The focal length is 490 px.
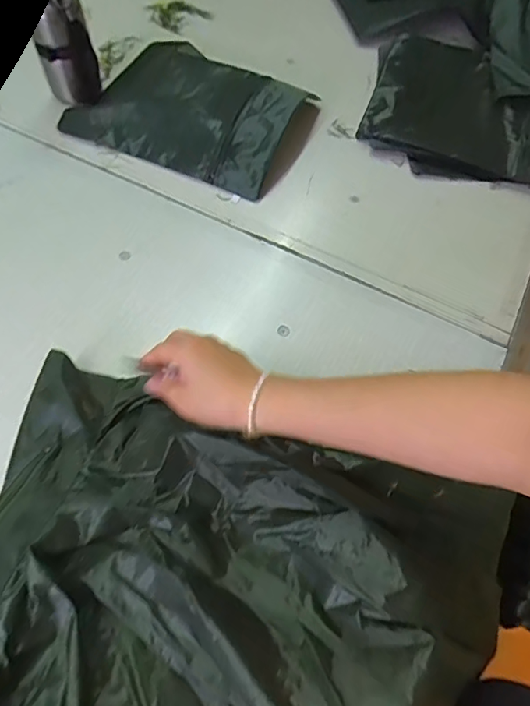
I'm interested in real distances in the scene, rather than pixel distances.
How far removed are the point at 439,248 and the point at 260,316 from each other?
26.6 centimetres

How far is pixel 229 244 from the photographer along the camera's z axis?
626 mm

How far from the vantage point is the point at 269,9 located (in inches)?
33.52

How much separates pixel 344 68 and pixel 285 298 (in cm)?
44.9

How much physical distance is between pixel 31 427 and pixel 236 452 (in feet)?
0.688

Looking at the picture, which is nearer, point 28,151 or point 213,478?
point 213,478

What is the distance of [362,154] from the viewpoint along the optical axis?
27.98 inches

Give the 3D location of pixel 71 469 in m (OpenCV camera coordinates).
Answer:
(-0.182, 0.109, 0.464)

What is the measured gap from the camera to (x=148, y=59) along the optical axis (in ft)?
2.511

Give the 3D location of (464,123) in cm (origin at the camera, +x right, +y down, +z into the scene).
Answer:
(30.8, -35.5, 76.6)

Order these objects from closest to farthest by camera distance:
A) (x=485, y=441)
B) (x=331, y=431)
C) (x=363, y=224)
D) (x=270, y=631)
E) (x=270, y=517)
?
(x=485, y=441) → (x=331, y=431) → (x=270, y=631) → (x=270, y=517) → (x=363, y=224)

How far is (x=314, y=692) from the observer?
359 mm

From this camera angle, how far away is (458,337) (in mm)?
581

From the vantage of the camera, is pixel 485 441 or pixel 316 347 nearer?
pixel 485 441

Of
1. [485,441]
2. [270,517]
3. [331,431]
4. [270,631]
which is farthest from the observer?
[270,517]

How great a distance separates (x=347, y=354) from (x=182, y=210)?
294mm

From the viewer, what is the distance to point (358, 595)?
0.396m

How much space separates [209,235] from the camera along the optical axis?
63.7 centimetres

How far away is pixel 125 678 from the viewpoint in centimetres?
40.8

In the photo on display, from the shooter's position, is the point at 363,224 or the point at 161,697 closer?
the point at 161,697

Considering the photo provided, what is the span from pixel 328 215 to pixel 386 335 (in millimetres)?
190

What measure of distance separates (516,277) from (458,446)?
370 mm

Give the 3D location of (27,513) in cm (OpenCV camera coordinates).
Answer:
(-20.7, 14.0, 43.1)
